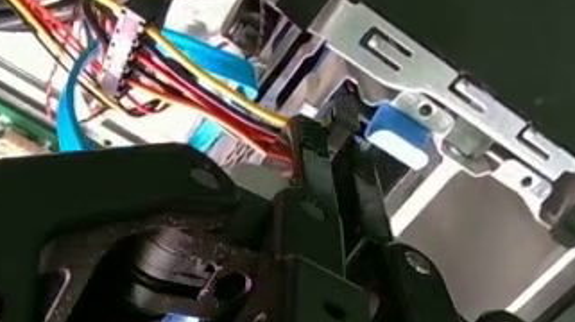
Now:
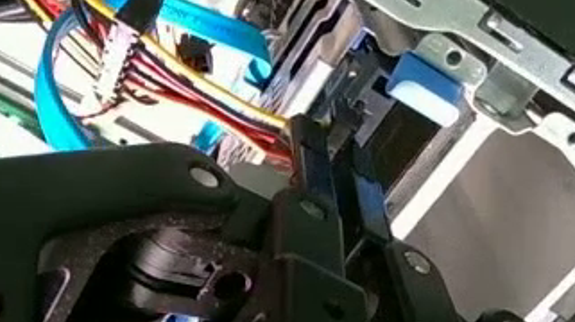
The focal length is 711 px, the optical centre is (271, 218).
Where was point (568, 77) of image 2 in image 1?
[523, 134]
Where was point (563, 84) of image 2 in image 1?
[518, 140]
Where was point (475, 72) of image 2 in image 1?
[444, 123]
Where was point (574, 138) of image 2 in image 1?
[526, 181]
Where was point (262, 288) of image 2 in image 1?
on the gripper
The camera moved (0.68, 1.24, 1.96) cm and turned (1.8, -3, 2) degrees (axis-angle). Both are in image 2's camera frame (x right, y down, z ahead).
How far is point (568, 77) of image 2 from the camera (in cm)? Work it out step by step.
In image 1: (523, 134)
Lens distortion: small
With the camera's turn undone = (523, 134) rotated by (-1.8, 3, -2) degrees = (562, 146)
Parallax in y = 146 − 77 = 69 px
Pixels from centre = 146 − 218 = -72 px
Depth = (focal length × move down − pixels from centre × move ahead) ÷ parallax = (711 × 1.24 − (-72) × 1.96) ÷ 69 = (881.64 − (-141.12)) ÷ 69 = 1022.76 ÷ 69 = 14.8 cm
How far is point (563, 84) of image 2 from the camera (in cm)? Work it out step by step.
In image 1: (518, 140)
Lens distortion: small
With the camera's turn undone = (518, 140) rotated by (-1.8, 3, -2) degrees = (557, 152)
Parallax in y = 152 − 84 = 68 px
Pixels from centre = 152 − 218 = -66 px
Depth = (focal length × move down − pixels from centre × move ahead) ÷ parallax = (711 × 1.24 − (-66) × 1.96) ÷ 68 = (881.64 − (-129.36)) ÷ 68 = 1011 ÷ 68 = 14.9 cm
